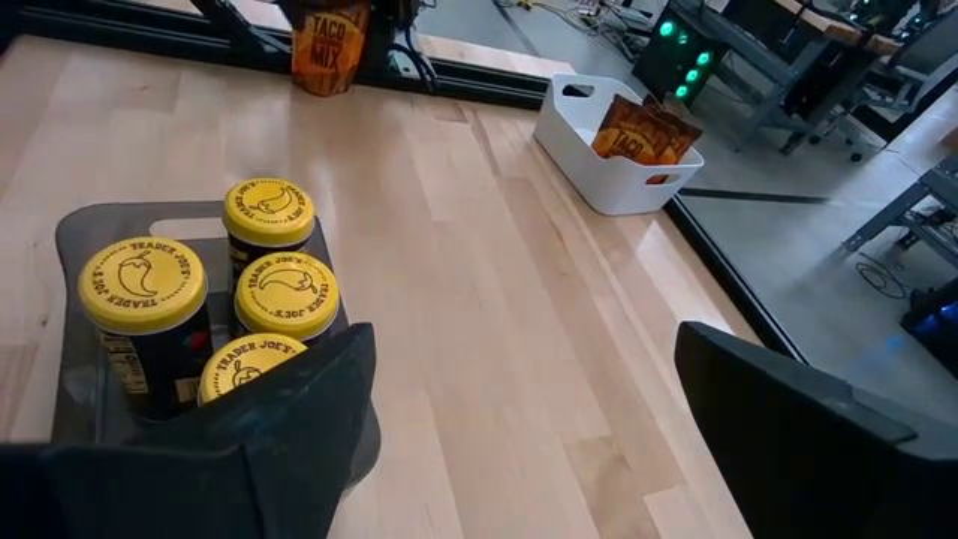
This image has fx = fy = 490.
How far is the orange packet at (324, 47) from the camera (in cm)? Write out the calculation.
Physical size ≈ 7.7 cm
Endpoints: (294, 47), (362, 47)
Size in the image = 362 − 294 = 68 px
Depth = focal length × physical size ÷ size in the image = 490 × 7.7 ÷ 68 = 55.5 cm
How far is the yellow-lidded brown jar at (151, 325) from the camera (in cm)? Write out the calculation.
Physical size ≈ 4.9 cm
Endpoints: (104, 348), (203, 302)
Size in the image = √((203 − 104)² + (348 − 302)²) = 109 px
Depth = focal length × physical size ÷ size in the image = 490 × 4.9 ÷ 109 = 22.0 cm
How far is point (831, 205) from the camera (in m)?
3.415
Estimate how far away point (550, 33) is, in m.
4.021
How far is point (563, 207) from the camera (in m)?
0.581
